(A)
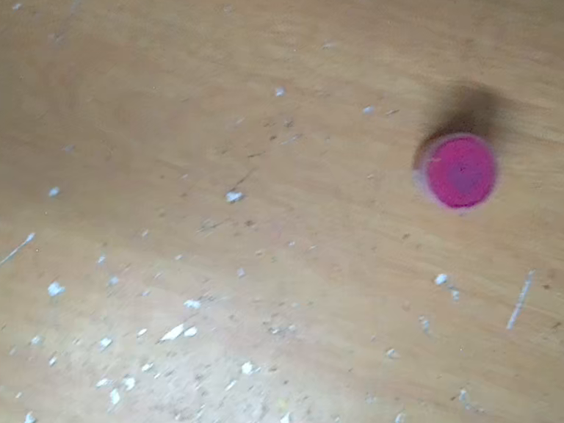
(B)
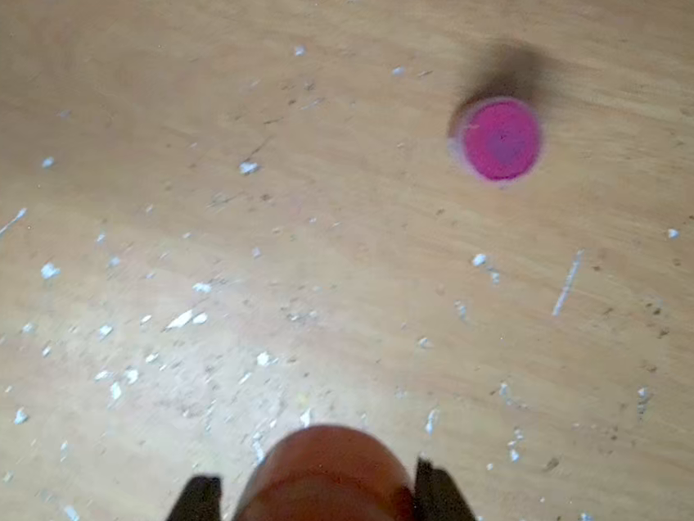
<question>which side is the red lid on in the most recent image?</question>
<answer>right</answer>
